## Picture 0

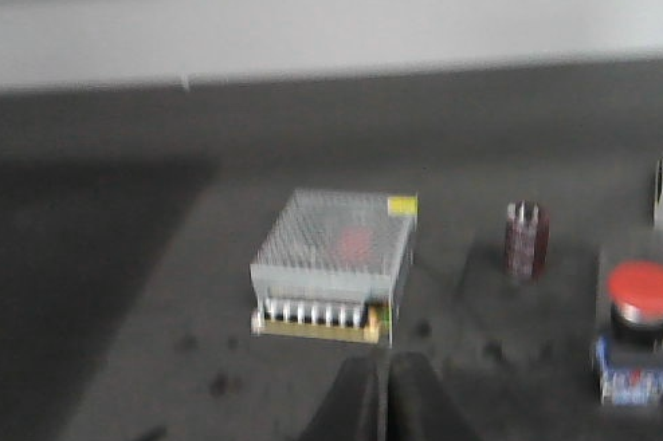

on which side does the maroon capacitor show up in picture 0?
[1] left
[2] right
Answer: 2
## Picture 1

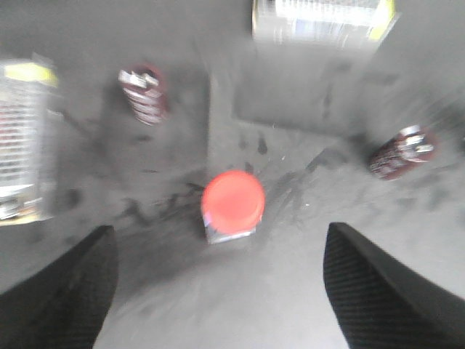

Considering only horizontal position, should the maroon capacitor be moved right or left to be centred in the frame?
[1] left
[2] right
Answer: 1
